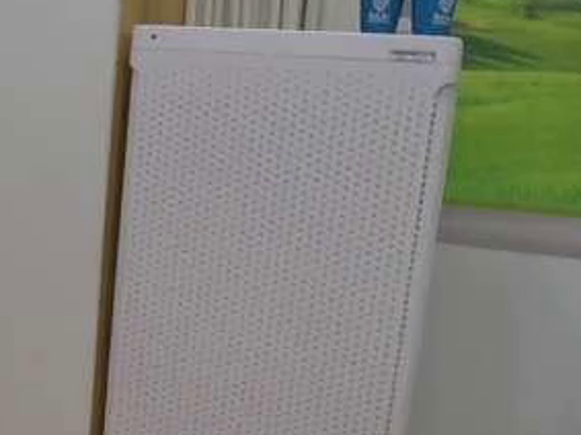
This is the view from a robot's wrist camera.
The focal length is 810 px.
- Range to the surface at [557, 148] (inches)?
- Its depth is about 70.7 inches.
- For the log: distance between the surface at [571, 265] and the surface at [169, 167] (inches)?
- Approximately 35.0 inches.
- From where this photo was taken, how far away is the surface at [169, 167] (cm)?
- About 146.1 centimetres from the camera.
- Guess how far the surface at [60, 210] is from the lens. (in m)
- 1.494 metres or so.
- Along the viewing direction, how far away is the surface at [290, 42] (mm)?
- The depth is 1403 millimetres.
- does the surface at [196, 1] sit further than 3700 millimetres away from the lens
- No
